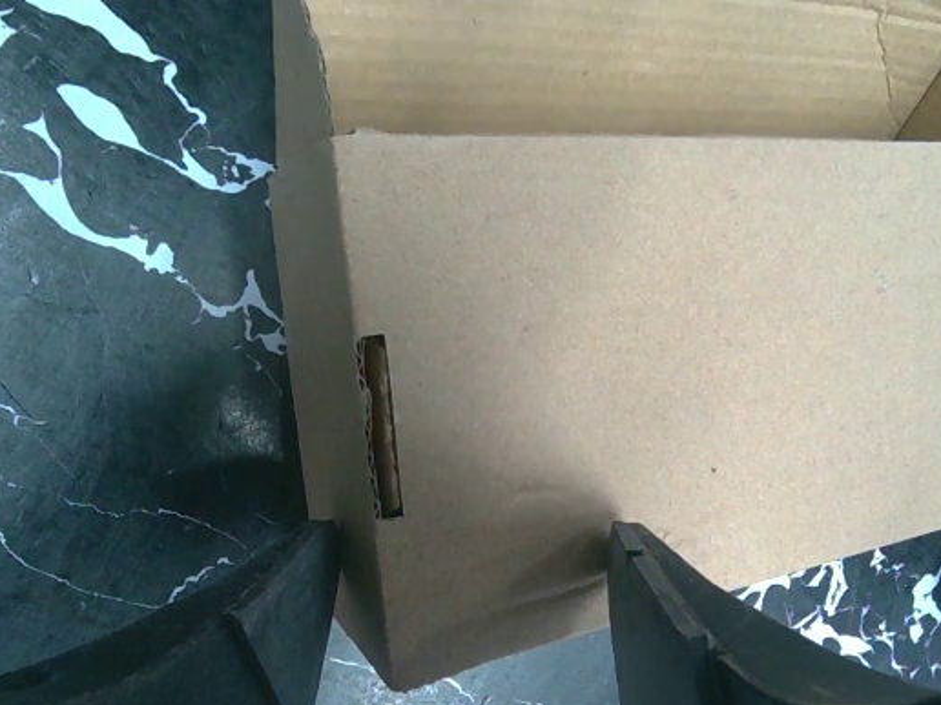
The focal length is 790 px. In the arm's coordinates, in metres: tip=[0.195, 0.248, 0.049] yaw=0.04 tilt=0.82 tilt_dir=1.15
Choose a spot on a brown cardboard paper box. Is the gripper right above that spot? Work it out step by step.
Brown cardboard paper box: pixel (692, 296)
Spot straight below the gripper: (466, 538)
Offset right in the picture ≈ 0.040 m
Offset up in the picture ≈ 0.044 m
Picture right, in the arm's axes = (cos(yaw), sin(yaw)) = (cos(0.04), sin(0.04)) = (0.999, 0.040)
Picture up, in the arm's axes = (-sin(yaw), cos(yaw)) = (-0.040, 0.999)
Move = offset right * picture right + offset up * picture up = 0.040 * (0.999, 0.040) + 0.044 * (-0.040, 0.999) = (0.038, 0.046) m
Goal = tip + move = (0.195, 0.248) + (0.038, 0.046) = (0.233, 0.294) m
Length of the move = sqrt(0.038^2 + 0.046^2) = 0.060 m
Lined up (within 0.02 m)? 0.060 >= 0.02, so no
